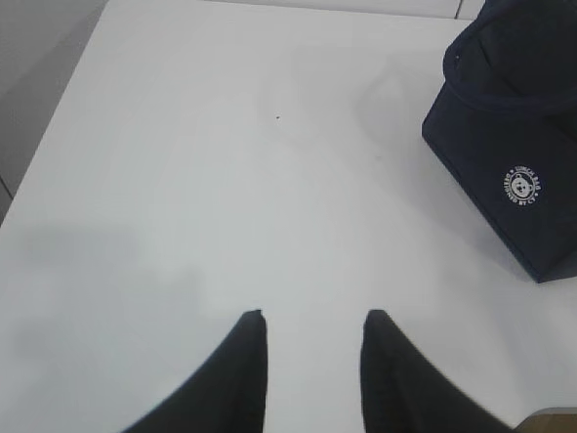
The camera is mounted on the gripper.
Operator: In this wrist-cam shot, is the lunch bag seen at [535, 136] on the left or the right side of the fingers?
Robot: Right.
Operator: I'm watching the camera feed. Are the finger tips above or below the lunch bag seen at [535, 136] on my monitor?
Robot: In the image, the finger tips are below the lunch bag seen at [535, 136].
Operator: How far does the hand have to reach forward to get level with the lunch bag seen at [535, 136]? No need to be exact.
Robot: About 11 inches along the axis.
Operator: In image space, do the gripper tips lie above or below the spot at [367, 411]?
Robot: The gripper tips appear above the spot at [367, 411] in the frame.
